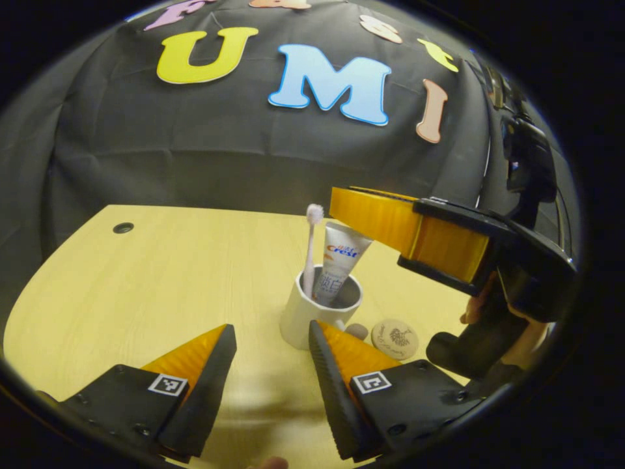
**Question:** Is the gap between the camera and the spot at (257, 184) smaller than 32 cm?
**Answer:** Nope.

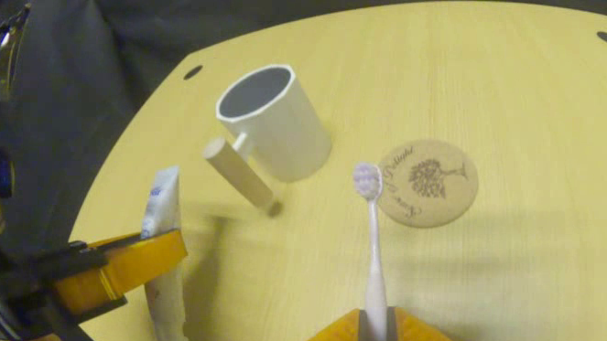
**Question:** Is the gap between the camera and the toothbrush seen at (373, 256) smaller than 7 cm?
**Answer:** Nope.

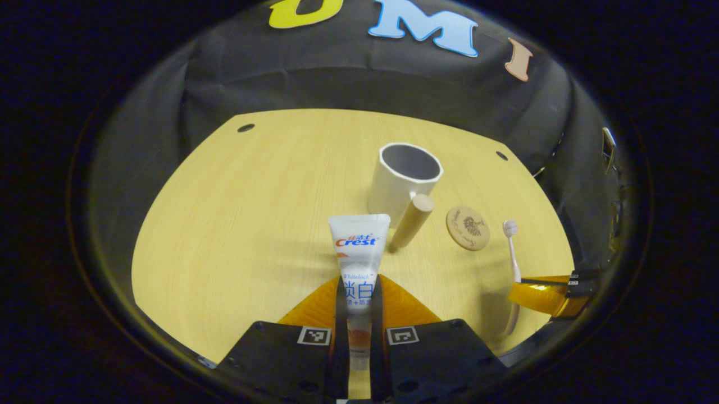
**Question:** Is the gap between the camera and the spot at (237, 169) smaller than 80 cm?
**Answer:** Yep.

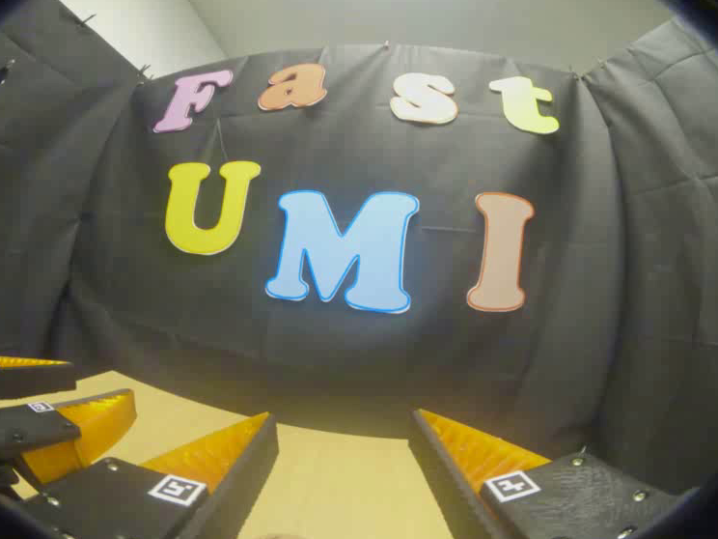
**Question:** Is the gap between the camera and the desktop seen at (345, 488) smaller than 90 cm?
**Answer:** Yep.

